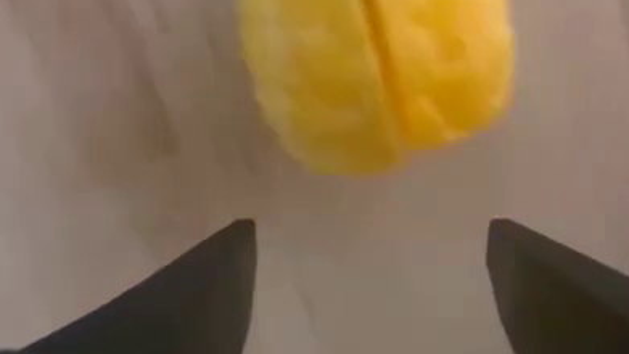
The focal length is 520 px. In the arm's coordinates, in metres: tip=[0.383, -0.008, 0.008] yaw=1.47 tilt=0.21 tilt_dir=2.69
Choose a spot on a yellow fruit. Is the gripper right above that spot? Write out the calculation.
Yellow fruit: pixel (374, 7)
Going straight down, the gripper lands at: (367, 208)
Gap right in the picture ≈ -0.005 m
Gap up in the picture ≈ 0.044 m
Picture right, in the arm's axes = (cos(yaw), sin(yaw)) = (cos(1.47), sin(1.47)) = (0.101, 0.995)
Picture up, in the arm's axes = (-sin(yaw), cos(yaw)) = (-0.995, 0.101)
Move = gap right × picture right + gap up × picture up = -0.005 × (0.101, 0.995) + 0.044 × (-0.995, 0.101) = (-0.044, -0.001) m
New position = tip + move = (0.383, -0.008) + (-0.044, -0.001) = (0.339, -0.009) m
Distance to move = √((-0.044)² + (-0.001)²) = 0.044 m
Lined up (within 0.02 m)? 0.044 ≥ 0.02, so no
